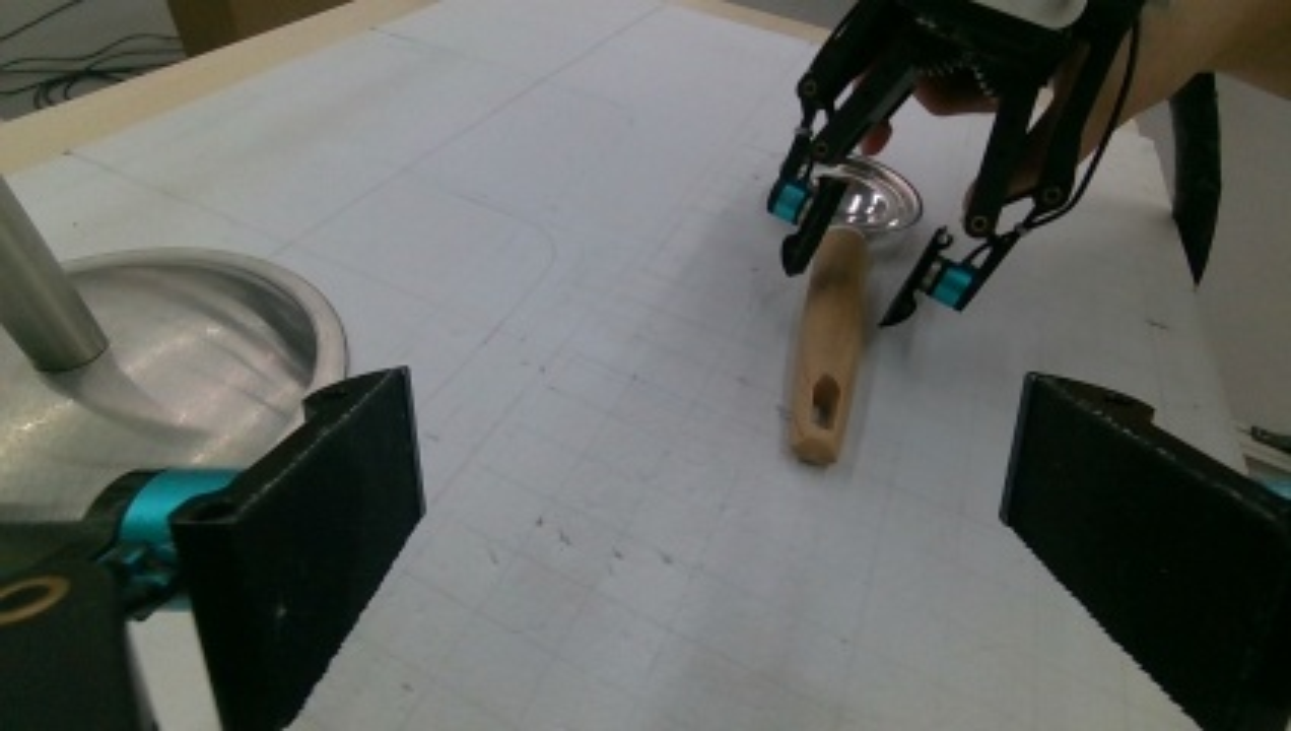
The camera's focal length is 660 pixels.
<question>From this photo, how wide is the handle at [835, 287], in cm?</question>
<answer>2.3</answer>
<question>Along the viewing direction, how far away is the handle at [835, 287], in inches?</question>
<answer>10.4</answer>
